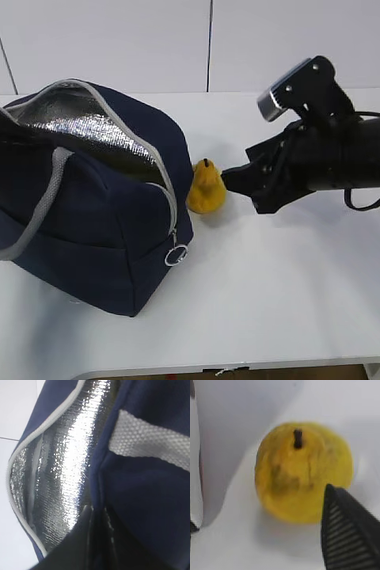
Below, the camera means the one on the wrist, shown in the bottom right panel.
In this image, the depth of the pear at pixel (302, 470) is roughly 21.4 cm.
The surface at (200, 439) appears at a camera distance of 30.8 cm.
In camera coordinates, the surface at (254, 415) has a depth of 32.8 cm.
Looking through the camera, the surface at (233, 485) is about 28.8 cm away.
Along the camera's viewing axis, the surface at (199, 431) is 28.9 cm out.
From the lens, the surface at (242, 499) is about 28.2 cm away.
